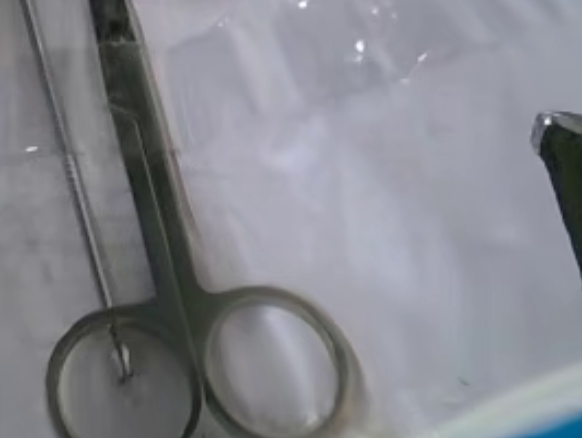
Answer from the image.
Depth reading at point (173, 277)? 14.7 centimetres
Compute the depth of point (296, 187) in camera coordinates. 15.9 centimetres
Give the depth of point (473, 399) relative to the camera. 13.5 centimetres
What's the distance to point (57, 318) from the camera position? 14.2 centimetres
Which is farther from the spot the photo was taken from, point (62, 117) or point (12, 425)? point (62, 117)
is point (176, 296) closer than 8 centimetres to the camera nope
